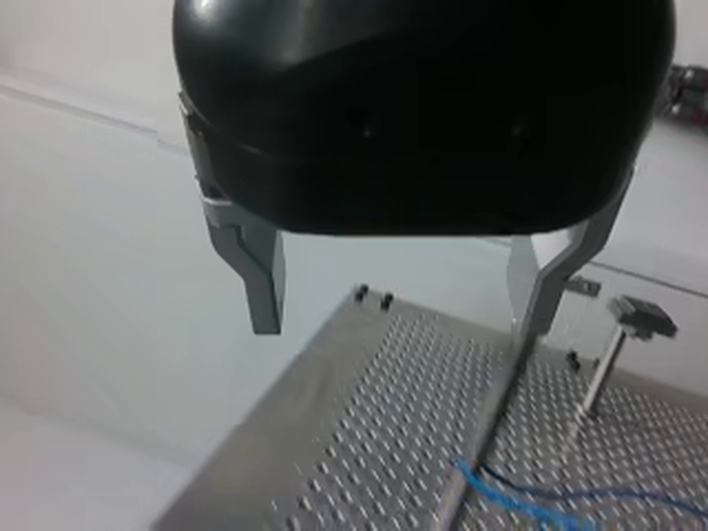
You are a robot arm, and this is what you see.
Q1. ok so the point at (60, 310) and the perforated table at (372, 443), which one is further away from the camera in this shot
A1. the point at (60, 310)

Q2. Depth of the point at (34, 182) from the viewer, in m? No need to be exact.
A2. around 1.34 m

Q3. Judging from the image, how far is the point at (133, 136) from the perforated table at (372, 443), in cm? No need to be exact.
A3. around 99 cm

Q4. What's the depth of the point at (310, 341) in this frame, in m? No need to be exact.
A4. around 0.59 m

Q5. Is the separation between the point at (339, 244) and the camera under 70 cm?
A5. no

